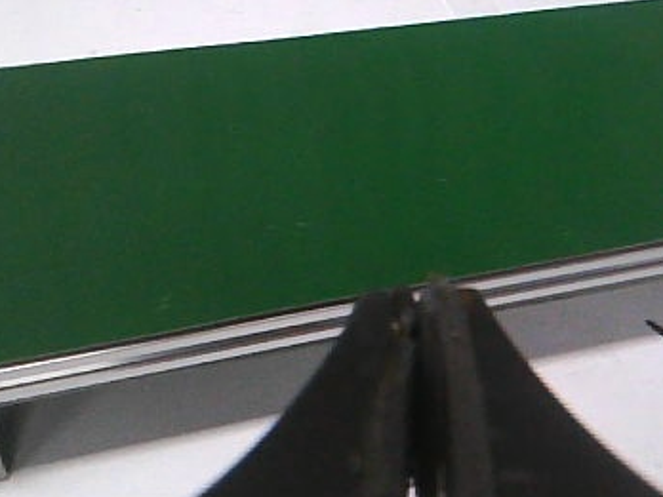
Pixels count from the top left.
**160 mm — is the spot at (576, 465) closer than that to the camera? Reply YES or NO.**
YES

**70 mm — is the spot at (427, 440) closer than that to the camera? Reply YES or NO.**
NO

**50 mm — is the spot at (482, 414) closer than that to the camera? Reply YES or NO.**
NO

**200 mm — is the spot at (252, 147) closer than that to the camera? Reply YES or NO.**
NO

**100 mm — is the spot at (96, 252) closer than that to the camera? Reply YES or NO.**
NO

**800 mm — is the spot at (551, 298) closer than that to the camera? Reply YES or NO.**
YES

